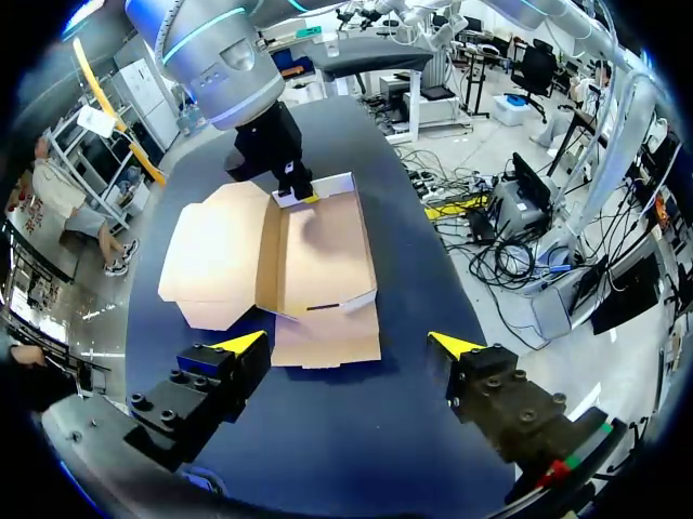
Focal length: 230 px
Guess how far the surface at column 416, row 108 is from the lens. 136 centimetres.
Guess how far the surface at column 312, row 263 is from the lens. 32 centimetres.
Guess how far the surface at column 187, row 148 is from the lens. 244 centimetres.
Guess how far the surface at column 370, row 150 is from the lens. 44 centimetres.
Guess how far the surface at column 381, row 112 is from the lens. 176 centimetres.
Guess how far the surface at column 405, row 132 is from the lens. 160 centimetres.
From the viewpoint of this shot, is the surface at column 298, row 211 under 20 centimetres away? (yes/no) No.
Estimate the real-world distance between the surface at column 381, row 112 and the surface at column 187, row 148. 271 centimetres.
